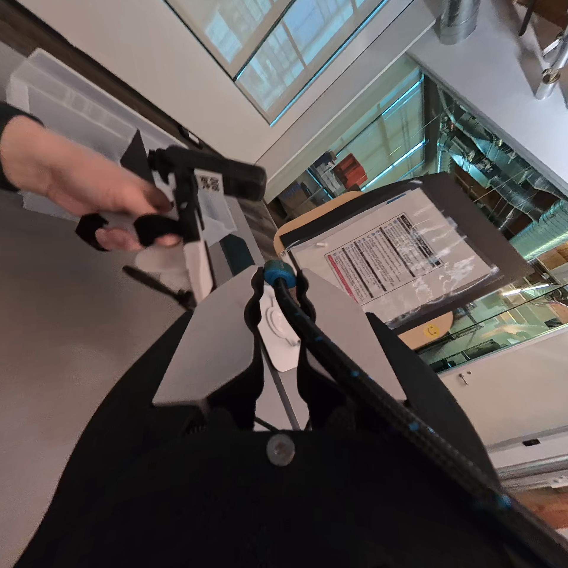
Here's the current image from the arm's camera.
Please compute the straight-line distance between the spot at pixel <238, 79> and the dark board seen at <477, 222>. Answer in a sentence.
In the real scene, the spot at pixel <238, 79> and the dark board seen at <477, 222> are separated by 309 cm, point to point.
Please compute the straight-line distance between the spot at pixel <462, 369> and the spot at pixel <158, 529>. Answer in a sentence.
In the real scene, the spot at pixel <462, 369> and the spot at pixel <158, 529> are separated by 417 cm, point to point.
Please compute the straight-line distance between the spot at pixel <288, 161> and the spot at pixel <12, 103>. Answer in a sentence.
In the real scene, the spot at pixel <288, 161> and the spot at pixel <12, 103> are separated by 326 cm, point to point.
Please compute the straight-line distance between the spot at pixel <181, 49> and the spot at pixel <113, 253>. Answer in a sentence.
In the real scene, the spot at pixel <181, 49> and the spot at pixel <113, 253> are separated by 282 cm, point to point.
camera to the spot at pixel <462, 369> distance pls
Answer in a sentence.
The distance between the lens and the spot at pixel <462, 369> is 323 cm.
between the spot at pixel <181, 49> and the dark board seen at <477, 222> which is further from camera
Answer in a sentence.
Between the spot at pixel <181, 49> and the dark board seen at <477, 222>, the more distant from the lens is the spot at pixel <181, 49>.
